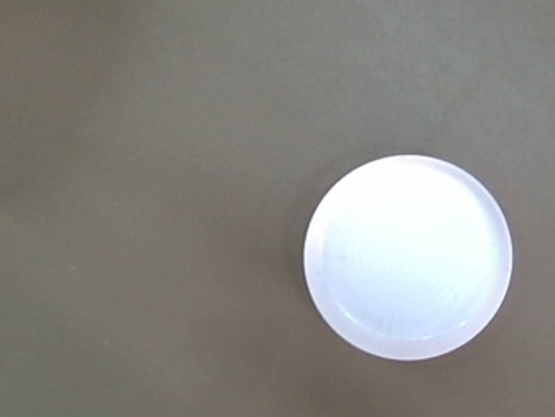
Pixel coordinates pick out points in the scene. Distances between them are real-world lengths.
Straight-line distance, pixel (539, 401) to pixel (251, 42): 16.7 inches.
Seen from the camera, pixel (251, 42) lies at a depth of 23.1 inches.
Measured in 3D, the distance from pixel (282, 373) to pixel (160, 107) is 10.7 inches.
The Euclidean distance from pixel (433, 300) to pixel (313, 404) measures 6.2 inches.
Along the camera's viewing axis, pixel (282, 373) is 24.1 inches out.
